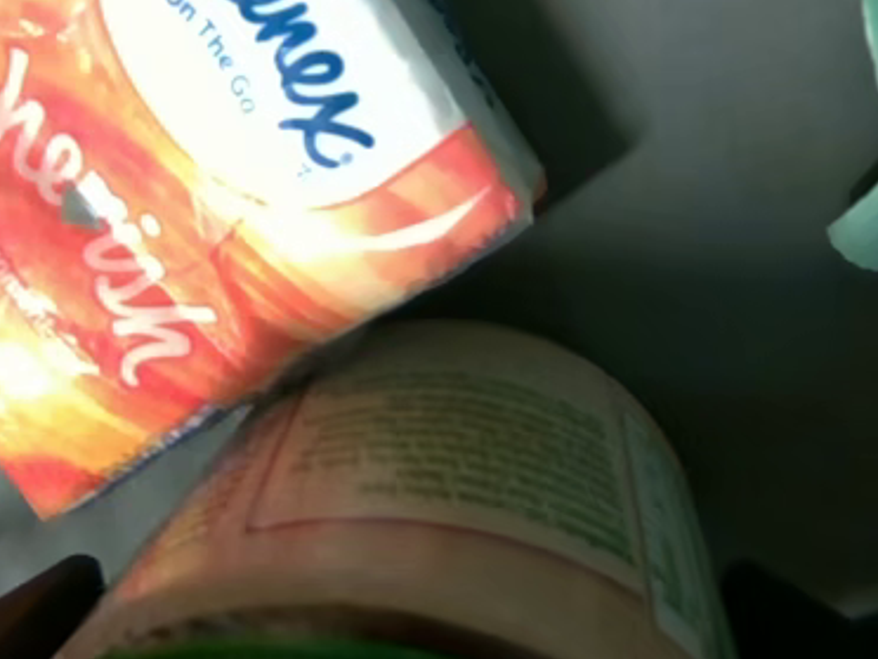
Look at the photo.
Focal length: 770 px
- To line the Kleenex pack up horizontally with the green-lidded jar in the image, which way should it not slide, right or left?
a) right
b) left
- b
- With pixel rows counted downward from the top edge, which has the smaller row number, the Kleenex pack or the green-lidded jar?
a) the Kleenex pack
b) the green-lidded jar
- a
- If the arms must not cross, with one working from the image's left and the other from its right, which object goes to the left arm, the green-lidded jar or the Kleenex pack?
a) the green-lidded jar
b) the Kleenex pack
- b
